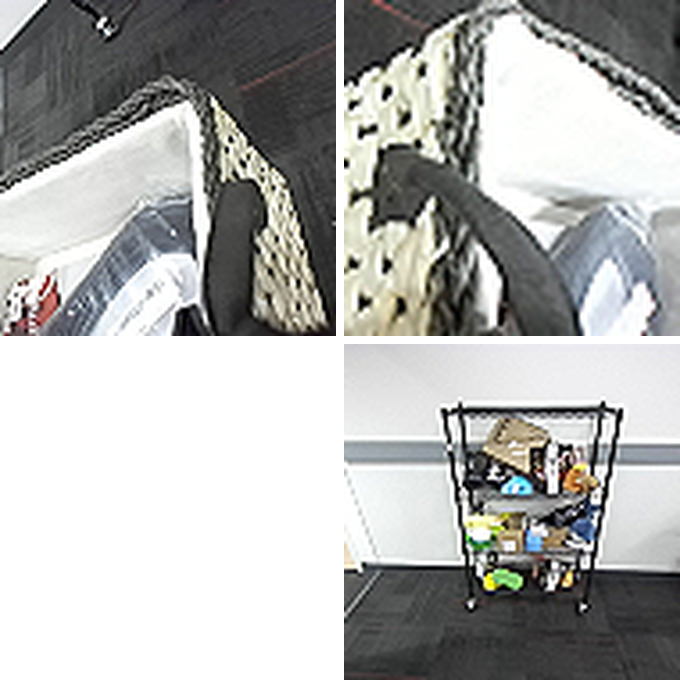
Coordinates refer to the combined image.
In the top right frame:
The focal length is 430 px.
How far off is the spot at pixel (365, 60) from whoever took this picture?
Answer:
34.7 inches
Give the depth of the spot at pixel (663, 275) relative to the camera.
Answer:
17.5 inches
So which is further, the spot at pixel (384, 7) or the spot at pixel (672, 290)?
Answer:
The spot at pixel (384, 7)
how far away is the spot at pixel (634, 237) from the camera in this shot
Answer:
16.4 inches
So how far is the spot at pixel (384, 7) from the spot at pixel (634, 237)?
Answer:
30.2 inches
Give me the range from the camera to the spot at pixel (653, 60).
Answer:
68.6 inches
